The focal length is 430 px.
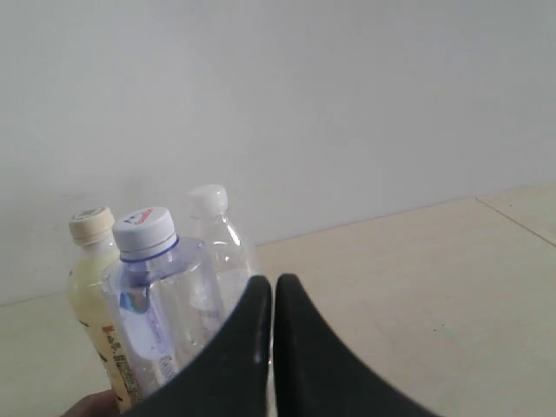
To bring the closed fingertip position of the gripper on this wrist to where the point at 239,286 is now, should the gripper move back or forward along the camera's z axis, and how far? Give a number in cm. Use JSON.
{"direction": "forward", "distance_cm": 21.9}

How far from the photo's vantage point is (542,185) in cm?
71.1

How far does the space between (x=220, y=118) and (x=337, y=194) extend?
0.223 metres

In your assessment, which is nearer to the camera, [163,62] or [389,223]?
[163,62]

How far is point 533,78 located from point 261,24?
42.3cm

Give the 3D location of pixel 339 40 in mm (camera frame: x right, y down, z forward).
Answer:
(89, -214, 612)

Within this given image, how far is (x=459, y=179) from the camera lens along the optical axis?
2.322ft

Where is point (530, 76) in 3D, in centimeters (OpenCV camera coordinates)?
(38.6, -17.5, 65.9)

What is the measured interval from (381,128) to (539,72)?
25.1 centimetres

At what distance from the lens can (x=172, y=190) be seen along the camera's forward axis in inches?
26.07

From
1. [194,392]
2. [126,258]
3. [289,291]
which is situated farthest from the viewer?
[126,258]

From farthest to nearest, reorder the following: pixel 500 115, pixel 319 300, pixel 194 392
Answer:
pixel 500 115, pixel 319 300, pixel 194 392

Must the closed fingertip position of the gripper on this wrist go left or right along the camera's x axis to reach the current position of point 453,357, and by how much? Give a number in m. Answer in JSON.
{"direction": "right", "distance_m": 0.164}

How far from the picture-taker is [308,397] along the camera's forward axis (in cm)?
6.5

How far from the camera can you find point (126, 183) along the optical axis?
65.0 cm

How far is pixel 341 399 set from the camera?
0.210ft

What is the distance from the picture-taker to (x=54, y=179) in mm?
636

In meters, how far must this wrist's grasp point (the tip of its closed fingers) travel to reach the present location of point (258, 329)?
0.032

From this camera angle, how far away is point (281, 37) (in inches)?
23.75

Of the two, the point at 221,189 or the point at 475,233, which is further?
the point at 475,233

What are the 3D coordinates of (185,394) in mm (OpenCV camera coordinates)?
(-14, 31, 65)

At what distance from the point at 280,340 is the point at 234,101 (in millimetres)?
556

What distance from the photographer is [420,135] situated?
0.674m

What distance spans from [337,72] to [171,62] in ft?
0.778

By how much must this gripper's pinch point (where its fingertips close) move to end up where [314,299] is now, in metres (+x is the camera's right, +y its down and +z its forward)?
(0.047, 0.103, 0.412)

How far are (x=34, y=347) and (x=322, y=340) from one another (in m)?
0.600

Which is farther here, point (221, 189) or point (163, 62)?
point (163, 62)
